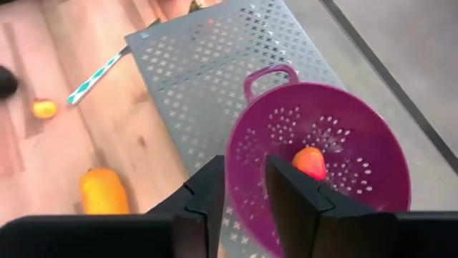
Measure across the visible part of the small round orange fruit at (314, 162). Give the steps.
Actual span ≈ 3.0 cm
Endpoints: (298, 153), (325, 169)
Span in the image = √((325 - 298)² + (169 - 153)²) = 31 px
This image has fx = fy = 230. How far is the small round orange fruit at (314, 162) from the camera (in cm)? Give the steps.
Depth = focal length · actual span / span in the image = 230 · 3.0 / 31 = 22.3 cm
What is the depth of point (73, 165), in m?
0.362
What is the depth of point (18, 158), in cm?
35.8
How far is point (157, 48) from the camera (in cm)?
28.4
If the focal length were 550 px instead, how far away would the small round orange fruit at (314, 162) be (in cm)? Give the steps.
Depth = focal length · actual span / span in the image = 550 · 3.0 / 31 = 53.2 cm
